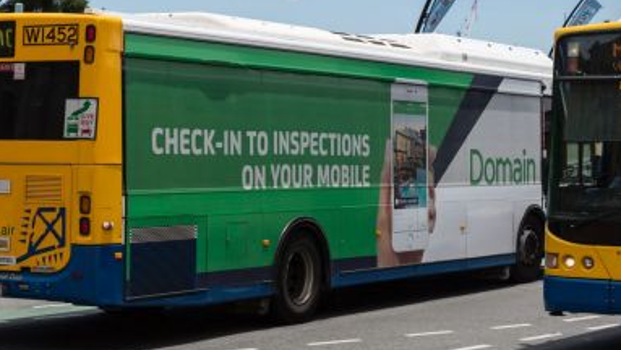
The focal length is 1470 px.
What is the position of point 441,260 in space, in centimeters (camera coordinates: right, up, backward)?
(153, -99, -1700)

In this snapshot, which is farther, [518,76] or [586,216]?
[518,76]

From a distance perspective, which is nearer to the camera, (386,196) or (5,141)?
(5,141)

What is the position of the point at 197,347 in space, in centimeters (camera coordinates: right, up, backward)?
(-98, -149, -1267)

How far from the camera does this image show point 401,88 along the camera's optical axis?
1623cm

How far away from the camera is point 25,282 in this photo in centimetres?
1210

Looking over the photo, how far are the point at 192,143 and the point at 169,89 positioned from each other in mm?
576

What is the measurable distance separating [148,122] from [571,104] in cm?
357

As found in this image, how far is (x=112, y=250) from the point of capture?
39.1ft

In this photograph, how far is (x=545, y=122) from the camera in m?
19.4

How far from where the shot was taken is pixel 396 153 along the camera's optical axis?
16131 millimetres

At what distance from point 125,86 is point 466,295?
23.2 ft

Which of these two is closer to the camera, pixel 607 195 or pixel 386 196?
pixel 607 195

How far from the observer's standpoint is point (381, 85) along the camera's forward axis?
625 inches

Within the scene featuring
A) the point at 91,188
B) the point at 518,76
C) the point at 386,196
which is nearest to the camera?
the point at 91,188

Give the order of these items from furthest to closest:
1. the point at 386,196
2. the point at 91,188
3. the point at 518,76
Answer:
the point at 518,76 → the point at 386,196 → the point at 91,188

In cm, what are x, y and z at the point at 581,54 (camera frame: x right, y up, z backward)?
(229, 102, -1231)

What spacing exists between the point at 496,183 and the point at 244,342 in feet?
20.3

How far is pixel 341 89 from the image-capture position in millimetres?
15170

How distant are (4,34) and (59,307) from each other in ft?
15.5

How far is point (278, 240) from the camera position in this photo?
14.0m

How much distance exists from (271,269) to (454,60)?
4.78 meters

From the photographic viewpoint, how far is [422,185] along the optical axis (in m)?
16.6
